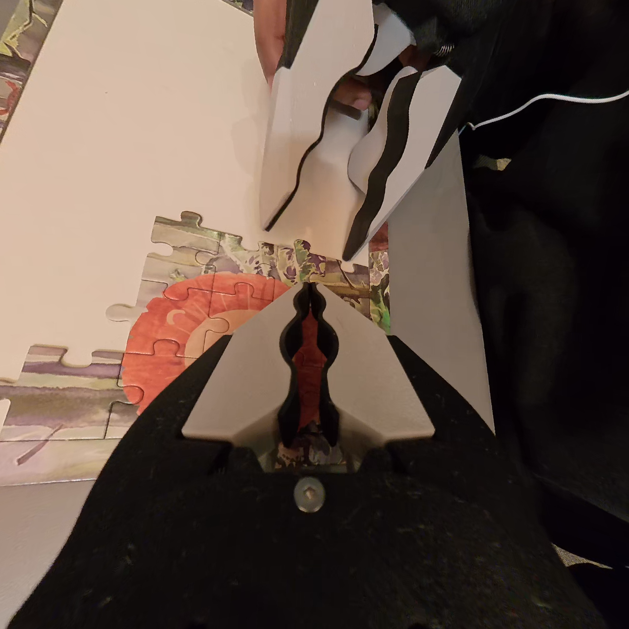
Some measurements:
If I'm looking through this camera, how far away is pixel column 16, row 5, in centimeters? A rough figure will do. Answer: roughly 13 cm
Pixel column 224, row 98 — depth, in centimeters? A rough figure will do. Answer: roughly 16 cm
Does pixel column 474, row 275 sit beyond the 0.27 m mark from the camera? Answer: no
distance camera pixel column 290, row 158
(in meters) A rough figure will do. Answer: roughly 0.12 m
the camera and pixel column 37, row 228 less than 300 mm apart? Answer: yes
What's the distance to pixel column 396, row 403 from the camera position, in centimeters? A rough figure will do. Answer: roughly 7 cm
